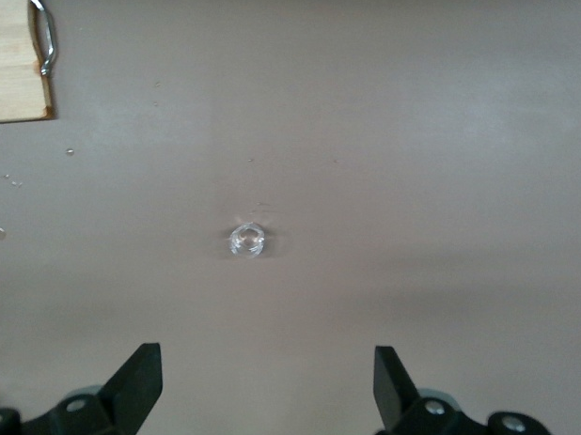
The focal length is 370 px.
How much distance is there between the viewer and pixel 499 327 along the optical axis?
0.615 metres

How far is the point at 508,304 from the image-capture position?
0.610 meters

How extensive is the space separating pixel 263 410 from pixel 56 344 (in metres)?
0.366

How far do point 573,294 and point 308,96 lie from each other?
21.95 inches

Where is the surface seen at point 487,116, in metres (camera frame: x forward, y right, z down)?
(0.568, 0.311, -0.159)

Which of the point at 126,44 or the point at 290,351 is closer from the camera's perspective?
the point at 126,44

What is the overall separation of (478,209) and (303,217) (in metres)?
0.288

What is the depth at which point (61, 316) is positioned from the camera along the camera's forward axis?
1.962 feet

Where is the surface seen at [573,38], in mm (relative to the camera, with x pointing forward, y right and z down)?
(555, 437, -277)

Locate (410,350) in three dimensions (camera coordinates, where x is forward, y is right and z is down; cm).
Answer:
(61.7, 20.6, 22.9)

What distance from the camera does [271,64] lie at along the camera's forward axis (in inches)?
21.73

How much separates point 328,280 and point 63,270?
431mm

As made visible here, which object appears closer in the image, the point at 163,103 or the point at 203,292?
the point at 163,103

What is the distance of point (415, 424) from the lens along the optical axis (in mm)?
99

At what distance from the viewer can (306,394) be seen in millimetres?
624

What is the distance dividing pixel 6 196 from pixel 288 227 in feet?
1.461

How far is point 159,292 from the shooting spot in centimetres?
59.6

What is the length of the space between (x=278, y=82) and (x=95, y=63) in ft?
0.906

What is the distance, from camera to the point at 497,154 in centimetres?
57.6

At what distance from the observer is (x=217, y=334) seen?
1.991ft

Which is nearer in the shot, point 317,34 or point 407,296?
point 317,34
